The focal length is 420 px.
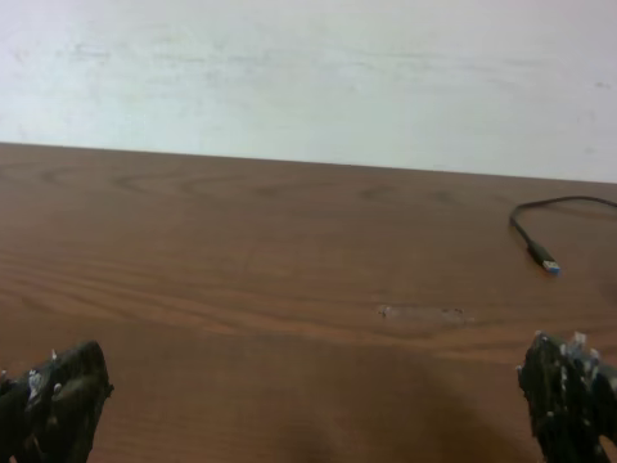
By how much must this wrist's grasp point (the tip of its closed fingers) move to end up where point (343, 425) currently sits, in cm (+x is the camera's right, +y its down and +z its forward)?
(2.3, 8.9, 17.1)

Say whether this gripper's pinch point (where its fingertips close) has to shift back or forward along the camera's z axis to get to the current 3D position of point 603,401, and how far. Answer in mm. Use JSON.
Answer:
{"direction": "back", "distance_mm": 25}

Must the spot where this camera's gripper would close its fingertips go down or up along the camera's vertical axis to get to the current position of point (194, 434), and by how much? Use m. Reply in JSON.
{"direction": "down", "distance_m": 0.092}

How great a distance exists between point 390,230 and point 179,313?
241 mm

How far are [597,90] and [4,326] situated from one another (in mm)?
689

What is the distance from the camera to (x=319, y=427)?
0.264 m

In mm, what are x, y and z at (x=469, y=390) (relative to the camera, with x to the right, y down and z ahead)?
(112, 110, 289)

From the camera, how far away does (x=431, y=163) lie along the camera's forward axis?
60.1cm

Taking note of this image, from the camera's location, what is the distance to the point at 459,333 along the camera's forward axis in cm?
33.5

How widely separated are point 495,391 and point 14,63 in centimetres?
73.9

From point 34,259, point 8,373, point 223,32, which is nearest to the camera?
point 8,373

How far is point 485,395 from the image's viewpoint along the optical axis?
0.286 m

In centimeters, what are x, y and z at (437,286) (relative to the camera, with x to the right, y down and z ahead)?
(11.9, 5.0, 38.6)

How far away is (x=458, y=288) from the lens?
1.255ft

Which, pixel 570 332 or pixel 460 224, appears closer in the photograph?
pixel 570 332

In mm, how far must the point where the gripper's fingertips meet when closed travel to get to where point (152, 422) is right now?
216

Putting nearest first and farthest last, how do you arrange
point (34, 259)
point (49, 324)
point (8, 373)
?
1. point (8, 373)
2. point (49, 324)
3. point (34, 259)

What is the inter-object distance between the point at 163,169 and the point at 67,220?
0.160 m

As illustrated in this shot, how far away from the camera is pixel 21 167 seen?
59.5 centimetres

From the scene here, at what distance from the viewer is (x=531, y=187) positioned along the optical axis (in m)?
0.564

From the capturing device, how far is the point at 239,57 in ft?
1.839

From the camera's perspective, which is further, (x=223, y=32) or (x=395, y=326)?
(x=223, y=32)

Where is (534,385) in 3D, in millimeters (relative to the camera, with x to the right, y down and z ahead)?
(49, 33, 91)

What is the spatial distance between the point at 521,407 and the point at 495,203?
0.302 m

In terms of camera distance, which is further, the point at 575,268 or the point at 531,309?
the point at 575,268

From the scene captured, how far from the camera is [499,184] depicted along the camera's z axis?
1.871 feet

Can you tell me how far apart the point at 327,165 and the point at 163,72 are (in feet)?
0.872
